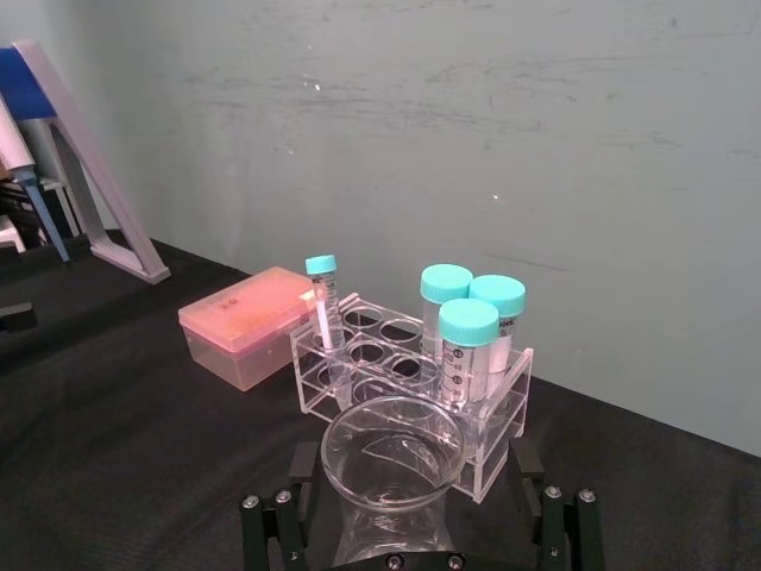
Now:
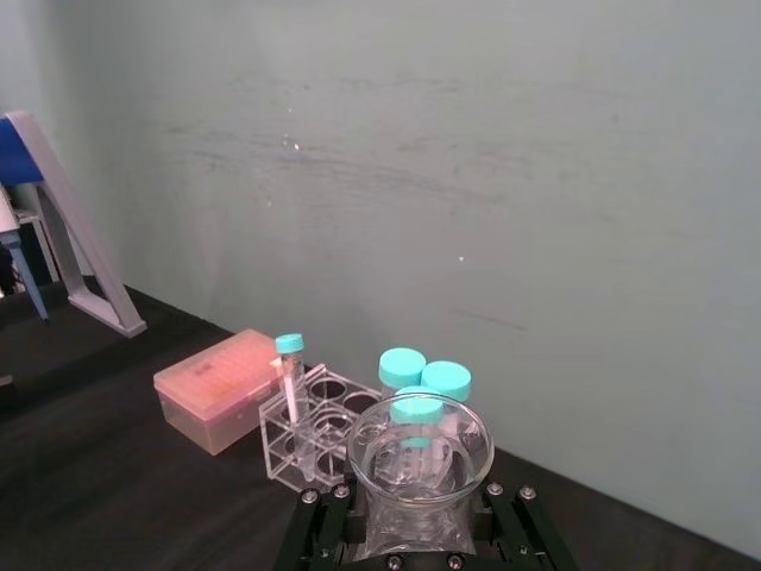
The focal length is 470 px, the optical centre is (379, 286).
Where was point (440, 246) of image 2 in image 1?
[472, 185]
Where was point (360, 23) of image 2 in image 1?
out of view
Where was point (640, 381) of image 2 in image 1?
[692, 320]
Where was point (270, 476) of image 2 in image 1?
[304, 410]
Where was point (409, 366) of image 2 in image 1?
[455, 280]
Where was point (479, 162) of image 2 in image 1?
[516, 87]
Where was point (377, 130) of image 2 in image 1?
[403, 60]
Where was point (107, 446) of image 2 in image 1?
[135, 384]
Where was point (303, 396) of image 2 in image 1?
[337, 323]
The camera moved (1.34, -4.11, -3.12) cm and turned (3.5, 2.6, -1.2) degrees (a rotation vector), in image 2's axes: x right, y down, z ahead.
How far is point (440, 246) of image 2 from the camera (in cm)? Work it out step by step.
Match in image 1: (472, 185)
Lens distortion: small
With the camera's turn undone = (472, 185) rotated by (-3.5, -2.6, 1.2) degrees = (451, 217)
Shift in y = 217 - 246 = -29 px
Pixels from centre = 217 - 286 = -69 px
Depth = (focal length * move down - pixels from centre * move ahead) / shift = (470 * (-4.11) - (-69) * (-3.12)) / (-29) = (-1931.7 - 215.28) / (-29) = -2146.98 / (-29) = 74.0 cm
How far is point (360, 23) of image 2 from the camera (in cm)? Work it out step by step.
Match in image 1: out of view, so can't triangulate
Depth by eye ~ 66.7 cm
